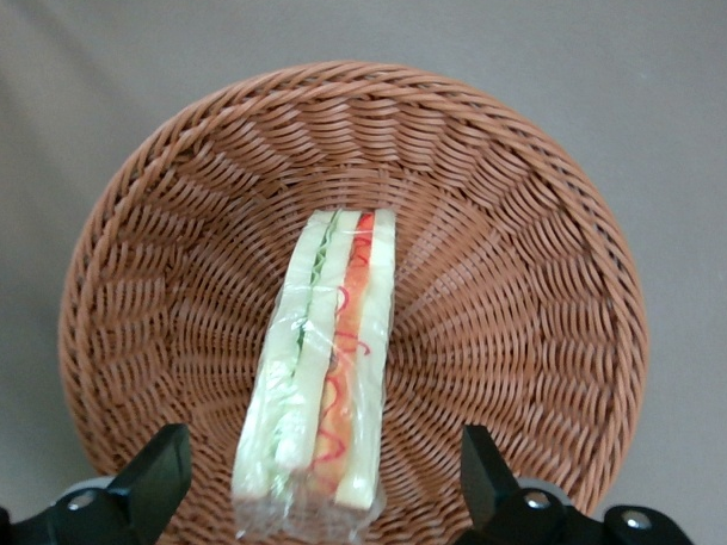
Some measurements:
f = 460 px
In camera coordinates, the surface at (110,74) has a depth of 27 cm.
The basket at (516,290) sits 26 cm from the camera.
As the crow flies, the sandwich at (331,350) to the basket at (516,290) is 13 cm.
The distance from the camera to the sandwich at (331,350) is 19 cm.
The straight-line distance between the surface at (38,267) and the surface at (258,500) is 23 cm.
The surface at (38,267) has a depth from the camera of 29 cm.
